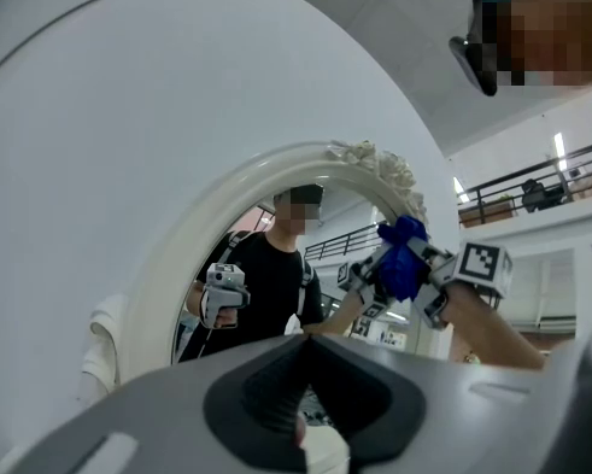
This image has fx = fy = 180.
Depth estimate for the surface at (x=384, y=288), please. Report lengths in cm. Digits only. 36.4
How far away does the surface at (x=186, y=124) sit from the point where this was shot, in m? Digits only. 0.200
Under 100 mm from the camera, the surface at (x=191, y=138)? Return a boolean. false
